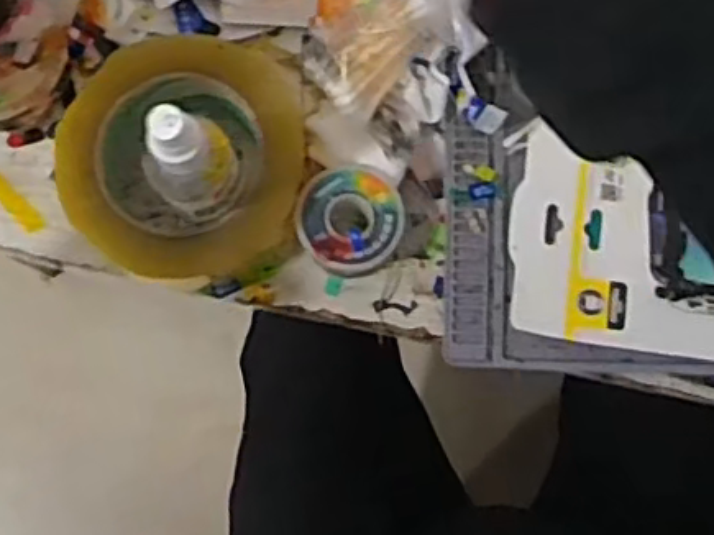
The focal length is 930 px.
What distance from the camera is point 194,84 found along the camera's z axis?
0.47 metres

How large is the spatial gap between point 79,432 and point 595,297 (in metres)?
0.96

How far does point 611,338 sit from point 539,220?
72 mm

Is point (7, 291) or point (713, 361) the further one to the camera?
point (7, 291)

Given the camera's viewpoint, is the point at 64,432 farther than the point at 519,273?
Yes

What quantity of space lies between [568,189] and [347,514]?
377 mm

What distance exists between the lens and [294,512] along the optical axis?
75.4 cm

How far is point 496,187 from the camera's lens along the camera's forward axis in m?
0.50

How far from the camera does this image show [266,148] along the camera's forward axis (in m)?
0.47

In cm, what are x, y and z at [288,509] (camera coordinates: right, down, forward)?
(-5.6, 19.6, 75.5)

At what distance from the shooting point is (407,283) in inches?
19.64

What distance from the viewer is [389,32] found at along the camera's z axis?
1.541 ft

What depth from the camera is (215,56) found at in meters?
0.47

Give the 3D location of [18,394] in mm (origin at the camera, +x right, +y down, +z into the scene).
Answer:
(-448, 169, 1249)

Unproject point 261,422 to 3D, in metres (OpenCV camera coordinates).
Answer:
(-0.078, 0.128, 0.771)

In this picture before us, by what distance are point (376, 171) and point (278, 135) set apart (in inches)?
2.11

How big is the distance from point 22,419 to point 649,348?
99.4cm

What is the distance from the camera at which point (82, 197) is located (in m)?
0.45

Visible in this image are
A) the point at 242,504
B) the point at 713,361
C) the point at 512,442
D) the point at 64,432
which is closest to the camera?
the point at 713,361

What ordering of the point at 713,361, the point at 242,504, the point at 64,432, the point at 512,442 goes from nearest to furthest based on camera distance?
the point at 713,361 → the point at 242,504 → the point at 512,442 → the point at 64,432

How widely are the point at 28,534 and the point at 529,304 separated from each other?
1000 mm

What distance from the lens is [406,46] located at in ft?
1.60
